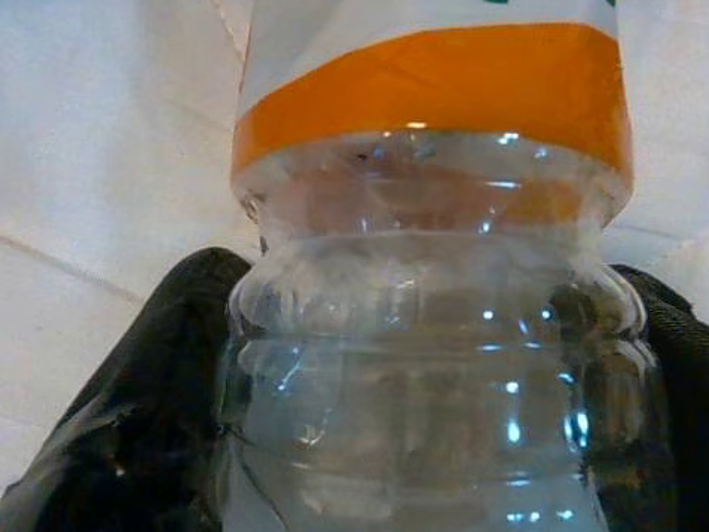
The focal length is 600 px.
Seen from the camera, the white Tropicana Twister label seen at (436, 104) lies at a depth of 0.06 m.
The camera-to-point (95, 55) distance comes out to 0.11 m.
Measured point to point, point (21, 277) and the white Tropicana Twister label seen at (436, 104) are 0.08 m apart.
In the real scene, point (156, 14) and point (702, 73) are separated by 0.10 m, point to point.
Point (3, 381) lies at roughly 0.11 m from the camera.
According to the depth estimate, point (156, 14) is 0.11 m from the camera.
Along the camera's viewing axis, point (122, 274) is 0.11 m out.
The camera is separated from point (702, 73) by 0.11 m.
